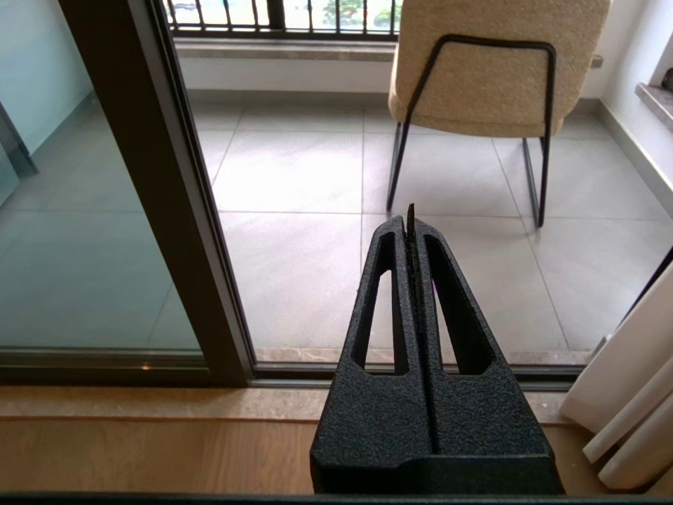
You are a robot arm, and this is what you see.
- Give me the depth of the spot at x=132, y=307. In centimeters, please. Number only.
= 100.6
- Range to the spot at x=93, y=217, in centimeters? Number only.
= 82.2
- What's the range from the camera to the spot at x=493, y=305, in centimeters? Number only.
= 140.8
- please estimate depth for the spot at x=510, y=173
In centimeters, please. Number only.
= 194.5
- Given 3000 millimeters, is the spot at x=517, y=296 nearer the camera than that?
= yep
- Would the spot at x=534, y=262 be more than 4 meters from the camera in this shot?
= nope
